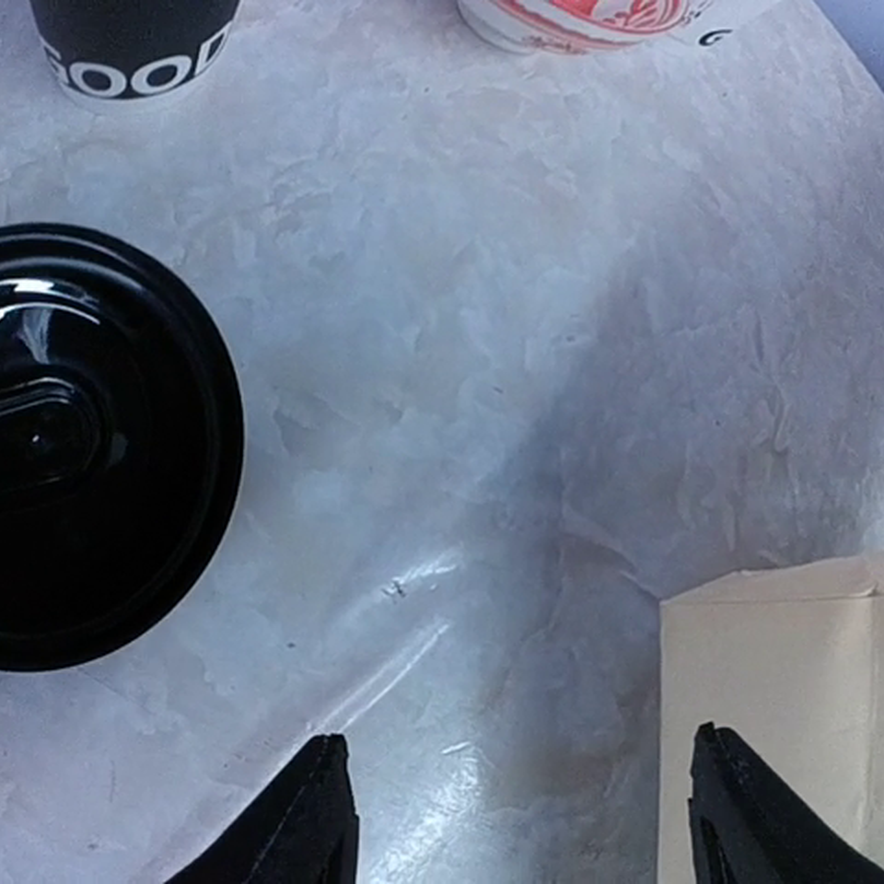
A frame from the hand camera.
In which lateral direction, left or right, does the cup near (120, 54) sit relative to the gripper?
It's left for the cup near (120, 54).

In which lateral direction, left or right, does the black lid near (83, 404) sit relative to the gripper?
It's left for the black lid near (83, 404).

What is the projected distance from the fingertips to the black lid near (83, 404) along the approach direction, in metres? Round it.
Still 0.05 m.

Robot self-check: advance 0.25 m in gripper direction; still short of the cup near (120, 54)?
No.

